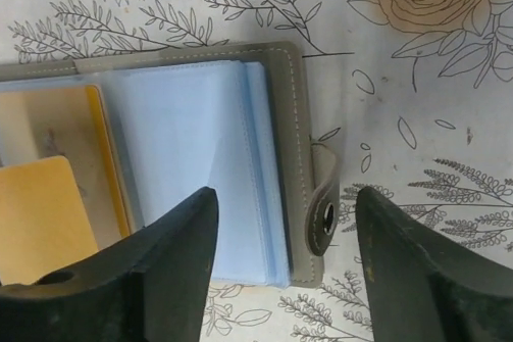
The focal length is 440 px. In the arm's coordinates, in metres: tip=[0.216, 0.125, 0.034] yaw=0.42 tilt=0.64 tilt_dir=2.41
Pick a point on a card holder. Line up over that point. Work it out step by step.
Card holder: at (307, 160)
Going straight down, the gripper lands at: (307, 169)
Offset right in the picture ~ 0.000 m
Offset up in the picture ~ 0.002 m
Picture right, in the arm's axes = (cos(yaw), sin(yaw)) = (cos(0.42), sin(0.42)) = (0.913, 0.408)
Picture up, in the arm's axes = (-sin(yaw), cos(yaw)) = (-0.408, 0.913)
Move = offset right * picture right + offset up * picture up = 0.000 * (0.913, 0.408) + 0.002 * (-0.408, 0.913) = (-0.001, 0.002) m
Target = tip + move = (0.216, 0.125) + (-0.001, 0.002) = (0.215, 0.127) m
Length of the move = sqrt((-0.001)**2 + 0.002**2) = 0.002 m
Lined up already (within 0.02 m)? 0.002 < 0.02, so yes
